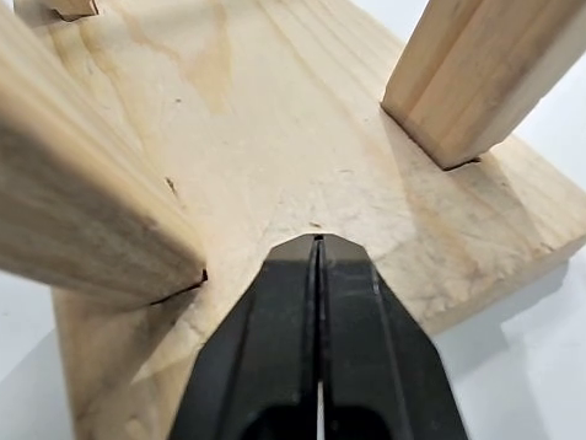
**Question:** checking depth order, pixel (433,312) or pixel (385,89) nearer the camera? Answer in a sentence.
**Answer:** Between pixel (433,312) and pixel (385,89), the one that comes first in depth is pixel (433,312).

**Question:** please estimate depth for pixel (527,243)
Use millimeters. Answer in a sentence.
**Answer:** The scene depth at pixel (527,243) is 101 mm.

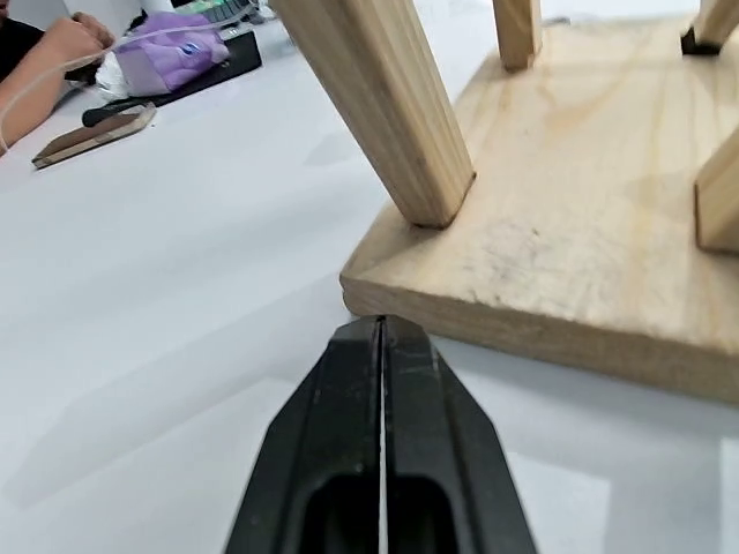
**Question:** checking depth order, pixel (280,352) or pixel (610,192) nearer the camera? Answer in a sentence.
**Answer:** Between pixel (280,352) and pixel (610,192), the one that comes first in depth is pixel (610,192).

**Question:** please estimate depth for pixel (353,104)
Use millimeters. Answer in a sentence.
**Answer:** The scene depth at pixel (353,104) is 101 mm.

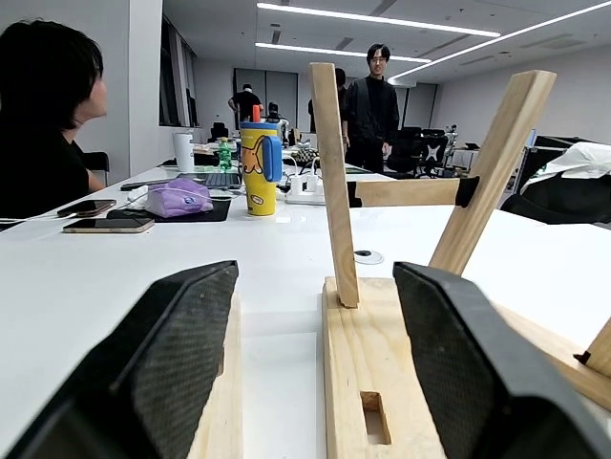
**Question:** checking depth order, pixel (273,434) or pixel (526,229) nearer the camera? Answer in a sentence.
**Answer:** Between pixel (273,434) and pixel (526,229), the one that comes first in depth is pixel (273,434).

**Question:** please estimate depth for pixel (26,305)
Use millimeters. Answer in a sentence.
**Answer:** The scene depth at pixel (26,305) is 313 mm.

